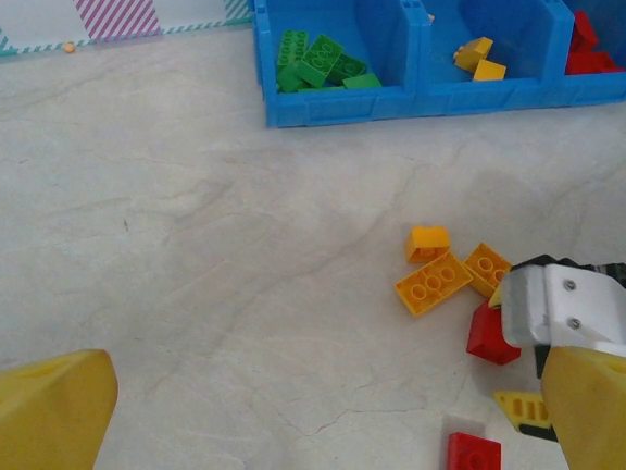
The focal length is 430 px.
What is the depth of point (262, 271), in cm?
37.9
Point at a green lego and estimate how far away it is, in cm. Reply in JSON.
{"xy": [295, 40], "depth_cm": 51.0}
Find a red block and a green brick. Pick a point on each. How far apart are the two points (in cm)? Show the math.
Red block: at (488, 345), depth ~ 32.4 cm
Green brick: at (314, 67), depth ~ 44.5 cm
Gap in the image plane ~ 28.6 cm
Depth gap = 44.5 - 32.4 = 12.1 cm
Straight-line distance = sqrt(gap in the image plane**2 + depth gap**2) = sqrt(28.6**2 + 12.1**2) = 31.1 cm
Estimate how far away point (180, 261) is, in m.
0.378
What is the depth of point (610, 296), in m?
0.228
